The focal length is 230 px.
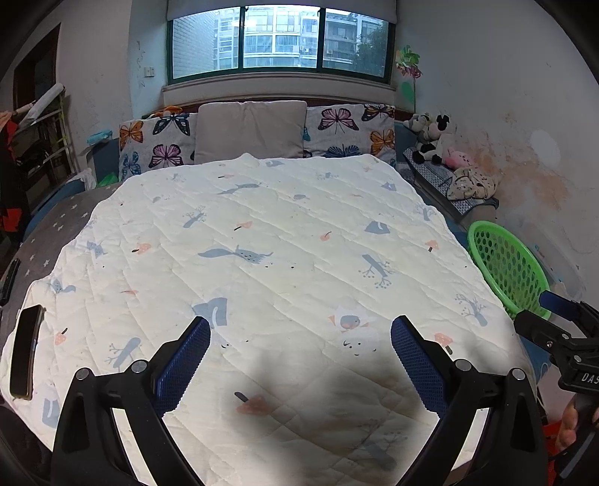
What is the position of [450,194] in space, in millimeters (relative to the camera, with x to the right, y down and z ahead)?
(760, -300, 942)

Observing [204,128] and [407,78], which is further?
[407,78]

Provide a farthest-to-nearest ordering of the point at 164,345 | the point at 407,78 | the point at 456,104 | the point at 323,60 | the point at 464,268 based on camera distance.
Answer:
the point at 323,60 > the point at 407,78 > the point at 456,104 > the point at 464,268 > the point at 164,345

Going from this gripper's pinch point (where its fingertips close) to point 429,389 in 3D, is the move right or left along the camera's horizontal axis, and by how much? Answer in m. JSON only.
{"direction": "right", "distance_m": 0.049}

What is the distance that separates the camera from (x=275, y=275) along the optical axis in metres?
0.282

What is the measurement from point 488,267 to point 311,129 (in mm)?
1031

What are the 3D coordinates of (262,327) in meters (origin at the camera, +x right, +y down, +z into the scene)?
(-0.037, 0.076, 0.229)

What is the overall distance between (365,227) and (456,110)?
1348 mm

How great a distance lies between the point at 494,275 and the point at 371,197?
0.406 metres

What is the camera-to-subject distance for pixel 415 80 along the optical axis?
114.6 centimetres

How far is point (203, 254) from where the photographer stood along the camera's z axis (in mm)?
307

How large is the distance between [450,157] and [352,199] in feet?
3.450

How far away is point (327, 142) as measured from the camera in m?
1.107

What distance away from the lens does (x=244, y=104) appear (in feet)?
3.311

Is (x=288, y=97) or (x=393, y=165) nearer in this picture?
(x=393, y=165)

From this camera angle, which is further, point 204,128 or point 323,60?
point 323,60

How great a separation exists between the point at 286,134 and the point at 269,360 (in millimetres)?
1132

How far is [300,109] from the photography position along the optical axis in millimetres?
1036

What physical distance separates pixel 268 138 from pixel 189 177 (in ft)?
2.300

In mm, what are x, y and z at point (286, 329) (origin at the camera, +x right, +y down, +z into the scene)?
(-12, 78, 228)

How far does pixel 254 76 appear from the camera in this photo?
1456 millimetres

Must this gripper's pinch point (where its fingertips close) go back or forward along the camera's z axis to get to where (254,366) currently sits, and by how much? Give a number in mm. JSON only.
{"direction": "forward", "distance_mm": 66}

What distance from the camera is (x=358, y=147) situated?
112.8 cm

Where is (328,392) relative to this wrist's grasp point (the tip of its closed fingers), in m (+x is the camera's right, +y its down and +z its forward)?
(0.027, 0.090, 0.049)

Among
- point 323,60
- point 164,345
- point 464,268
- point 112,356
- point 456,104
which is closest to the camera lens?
point 164,345

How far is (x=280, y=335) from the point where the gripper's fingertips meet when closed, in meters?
0.106

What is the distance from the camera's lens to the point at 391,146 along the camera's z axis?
1.178 meters
